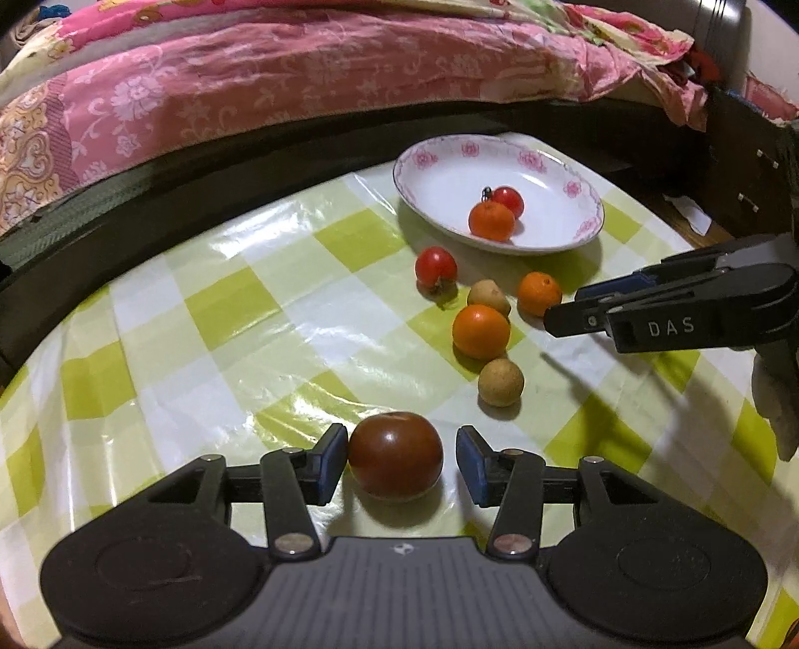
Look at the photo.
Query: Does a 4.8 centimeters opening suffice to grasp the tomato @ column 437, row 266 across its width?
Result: Yes
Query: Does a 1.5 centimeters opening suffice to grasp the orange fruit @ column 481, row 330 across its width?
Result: No
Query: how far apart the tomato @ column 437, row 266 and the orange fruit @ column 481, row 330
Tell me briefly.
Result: Approximately 5.9 centimeters.
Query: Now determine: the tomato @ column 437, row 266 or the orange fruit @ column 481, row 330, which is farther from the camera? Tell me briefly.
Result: the tomato
